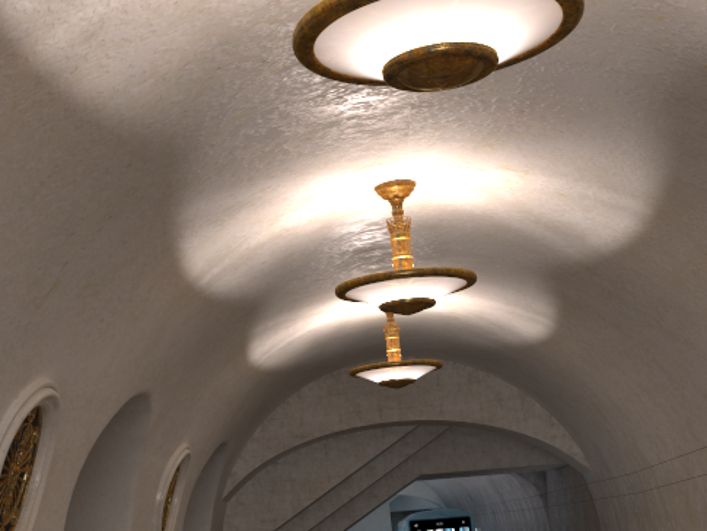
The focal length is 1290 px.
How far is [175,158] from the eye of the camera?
23.3 ft

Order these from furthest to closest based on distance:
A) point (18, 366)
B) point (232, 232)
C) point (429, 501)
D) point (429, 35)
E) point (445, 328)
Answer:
point (429, 501) > point (445, 328) > point (232, 232) > point (18, 366) > point (429, 35)

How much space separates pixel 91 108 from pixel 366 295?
12.2ft

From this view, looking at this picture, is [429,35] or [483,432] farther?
[483,432]

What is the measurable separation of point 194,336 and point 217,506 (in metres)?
7.79

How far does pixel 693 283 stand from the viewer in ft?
32.1

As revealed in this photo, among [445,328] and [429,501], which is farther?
[429,501]

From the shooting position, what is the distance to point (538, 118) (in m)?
7.96

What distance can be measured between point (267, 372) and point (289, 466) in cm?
430

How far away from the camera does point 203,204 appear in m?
8.17

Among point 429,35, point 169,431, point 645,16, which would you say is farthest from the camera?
point 169,431

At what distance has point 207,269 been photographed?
960cm

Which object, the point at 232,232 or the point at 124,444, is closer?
the point at 232,232

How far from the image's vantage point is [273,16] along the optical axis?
19.7 ft

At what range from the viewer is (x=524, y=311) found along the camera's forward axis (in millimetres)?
13755

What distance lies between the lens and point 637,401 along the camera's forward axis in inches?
546

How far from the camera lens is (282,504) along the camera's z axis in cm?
1935

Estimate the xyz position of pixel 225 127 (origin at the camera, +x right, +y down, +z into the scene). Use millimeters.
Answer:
(-708, -760, 7124)

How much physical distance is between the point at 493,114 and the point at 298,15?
2.18 metres

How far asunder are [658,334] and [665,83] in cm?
490

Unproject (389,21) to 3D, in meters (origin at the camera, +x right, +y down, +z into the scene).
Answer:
(0.12, -0.80, 4.33)

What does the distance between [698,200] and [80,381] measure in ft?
13.7

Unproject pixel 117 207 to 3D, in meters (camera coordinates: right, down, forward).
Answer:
(-1.31, -0.32, 7.11)
